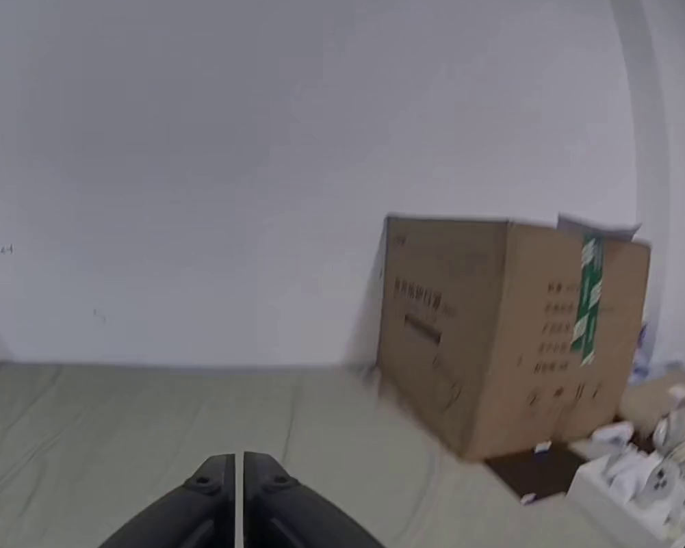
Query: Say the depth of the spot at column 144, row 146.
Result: About 102.5 cm
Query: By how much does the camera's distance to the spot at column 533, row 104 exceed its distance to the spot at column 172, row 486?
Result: About 80.9 cm
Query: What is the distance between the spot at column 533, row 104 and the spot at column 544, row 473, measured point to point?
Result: About 129.4 cm
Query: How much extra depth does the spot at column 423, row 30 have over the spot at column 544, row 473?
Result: About 50.4 cm
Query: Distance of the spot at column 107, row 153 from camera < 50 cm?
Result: No
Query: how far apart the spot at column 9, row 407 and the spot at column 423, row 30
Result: About 173.3 cm
